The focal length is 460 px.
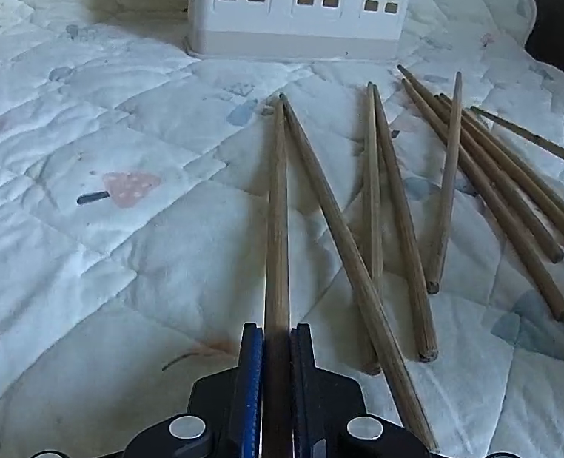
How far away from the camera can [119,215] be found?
180 millimetres

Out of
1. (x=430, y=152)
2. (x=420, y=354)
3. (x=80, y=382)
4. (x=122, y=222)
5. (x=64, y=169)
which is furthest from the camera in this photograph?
(x=430, y=152)

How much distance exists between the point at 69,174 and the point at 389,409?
0.168 m

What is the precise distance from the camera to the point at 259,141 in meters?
0.241

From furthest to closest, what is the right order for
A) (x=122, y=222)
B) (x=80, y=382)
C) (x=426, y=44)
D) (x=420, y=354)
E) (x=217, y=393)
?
(x=426, y=44)
(x=122, y=222)
(x=420, y=354)
(x=80, y=382)
(x=217, y=393)

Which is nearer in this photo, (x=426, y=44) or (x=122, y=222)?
(x=122, y=222)

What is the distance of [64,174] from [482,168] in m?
0.229

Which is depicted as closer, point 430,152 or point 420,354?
point 420,354

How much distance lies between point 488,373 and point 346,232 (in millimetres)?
77

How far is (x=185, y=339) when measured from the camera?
13.9 cm

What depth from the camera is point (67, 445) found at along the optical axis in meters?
0.104

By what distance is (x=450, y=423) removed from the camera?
0.124 meters

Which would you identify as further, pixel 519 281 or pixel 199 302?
pixel 519 281

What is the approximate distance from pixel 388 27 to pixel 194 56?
173mm

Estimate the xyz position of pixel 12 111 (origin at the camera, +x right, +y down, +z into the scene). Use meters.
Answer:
(-0.167, -0.073, 0.241)

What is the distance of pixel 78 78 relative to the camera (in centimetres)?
28.3

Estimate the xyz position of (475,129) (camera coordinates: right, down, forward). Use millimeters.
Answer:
(132, -67, 287)

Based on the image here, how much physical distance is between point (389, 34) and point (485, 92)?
0.101 meters

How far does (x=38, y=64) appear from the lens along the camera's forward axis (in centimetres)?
30.3

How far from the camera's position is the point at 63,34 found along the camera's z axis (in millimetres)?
363

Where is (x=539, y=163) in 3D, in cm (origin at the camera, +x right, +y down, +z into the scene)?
(17.4, -4.4, 27.2)

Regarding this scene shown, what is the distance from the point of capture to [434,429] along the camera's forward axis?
0.402 feet

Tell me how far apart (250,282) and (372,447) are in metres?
0.094
